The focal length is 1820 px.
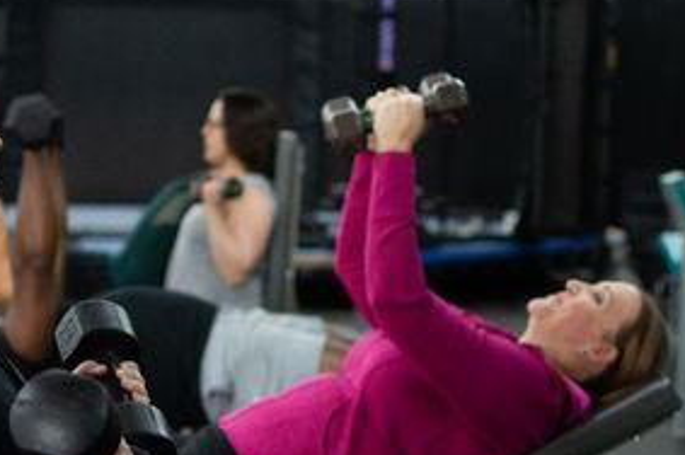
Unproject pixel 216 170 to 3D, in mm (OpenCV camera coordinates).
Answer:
(-313, -141, 4515)

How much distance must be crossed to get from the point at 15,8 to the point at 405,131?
7.47 metres

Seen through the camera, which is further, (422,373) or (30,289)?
(30,289)

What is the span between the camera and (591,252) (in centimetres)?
1075

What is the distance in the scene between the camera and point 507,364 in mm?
2786

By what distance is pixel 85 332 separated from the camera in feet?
5.65

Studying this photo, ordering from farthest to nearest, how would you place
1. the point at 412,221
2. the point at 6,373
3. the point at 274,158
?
the point at 274,158, the point at 412,221, the point at 6,373

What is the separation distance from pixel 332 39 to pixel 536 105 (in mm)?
1977

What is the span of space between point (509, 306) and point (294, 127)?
1.91 m

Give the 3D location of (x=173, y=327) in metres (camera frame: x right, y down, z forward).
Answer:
(-0.35, 0.21, 3.79)

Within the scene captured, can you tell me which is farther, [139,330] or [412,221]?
[139,330]

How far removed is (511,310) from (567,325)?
693cm

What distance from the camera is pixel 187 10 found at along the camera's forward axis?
12.3 meters

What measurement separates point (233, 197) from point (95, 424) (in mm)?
2990

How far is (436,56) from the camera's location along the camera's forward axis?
40.8ft

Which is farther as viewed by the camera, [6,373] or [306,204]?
[306,204]

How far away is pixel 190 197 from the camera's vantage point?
177 inches

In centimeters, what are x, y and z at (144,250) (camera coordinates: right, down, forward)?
(-49, 6, 448)

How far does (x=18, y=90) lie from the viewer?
9493mm

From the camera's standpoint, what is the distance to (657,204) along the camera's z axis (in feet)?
31.9

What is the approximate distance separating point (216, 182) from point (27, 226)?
96 cm

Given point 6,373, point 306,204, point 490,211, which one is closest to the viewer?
point 6,373

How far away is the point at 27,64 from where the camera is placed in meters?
10.3
